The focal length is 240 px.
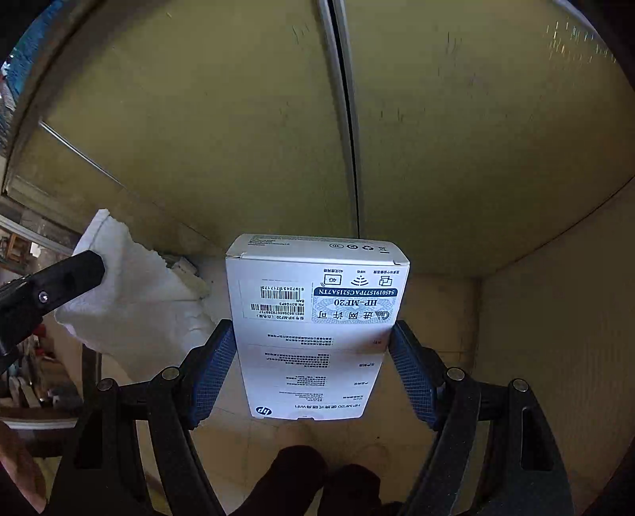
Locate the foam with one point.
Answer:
[131, 301]

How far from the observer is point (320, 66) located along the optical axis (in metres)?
0.103

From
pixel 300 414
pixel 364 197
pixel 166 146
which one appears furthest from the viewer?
pixel 364 197

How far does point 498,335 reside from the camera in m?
0.404

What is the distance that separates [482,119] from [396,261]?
11.7 centimetres

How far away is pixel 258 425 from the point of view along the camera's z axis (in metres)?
0.580

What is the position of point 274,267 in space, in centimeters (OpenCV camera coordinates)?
(-1.4, 0.2, 9.2)

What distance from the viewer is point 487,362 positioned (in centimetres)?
42.8

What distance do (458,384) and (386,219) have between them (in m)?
0.236

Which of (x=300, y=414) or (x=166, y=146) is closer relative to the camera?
(x=300, y=414)

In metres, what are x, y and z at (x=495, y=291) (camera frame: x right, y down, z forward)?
(0.423, 0.067, 0.439)

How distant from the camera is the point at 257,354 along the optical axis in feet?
0.345

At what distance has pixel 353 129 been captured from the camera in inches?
5.88

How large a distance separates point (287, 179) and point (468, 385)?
218mm

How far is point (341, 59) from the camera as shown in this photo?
9.6cm

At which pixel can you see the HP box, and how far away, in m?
(313, 317), 0.099 m

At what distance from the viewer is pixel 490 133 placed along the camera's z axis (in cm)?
11.4

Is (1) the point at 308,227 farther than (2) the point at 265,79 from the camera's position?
Yes

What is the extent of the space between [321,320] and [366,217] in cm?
20.8
